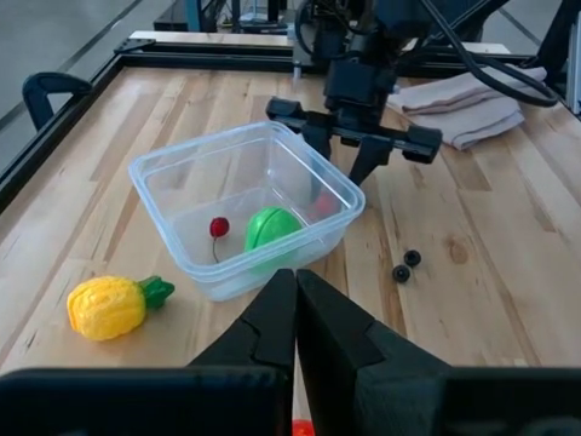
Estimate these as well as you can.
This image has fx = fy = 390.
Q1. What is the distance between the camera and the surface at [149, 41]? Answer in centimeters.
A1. 73.6 cm

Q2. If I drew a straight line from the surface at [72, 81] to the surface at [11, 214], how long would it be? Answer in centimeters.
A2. 25.7 cm

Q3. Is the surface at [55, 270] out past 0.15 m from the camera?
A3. Yes

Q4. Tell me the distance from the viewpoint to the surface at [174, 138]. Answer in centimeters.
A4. 51.9 cm

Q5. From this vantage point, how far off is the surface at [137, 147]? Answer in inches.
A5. 19.7 in

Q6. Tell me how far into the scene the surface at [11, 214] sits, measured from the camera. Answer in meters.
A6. 0.394 m

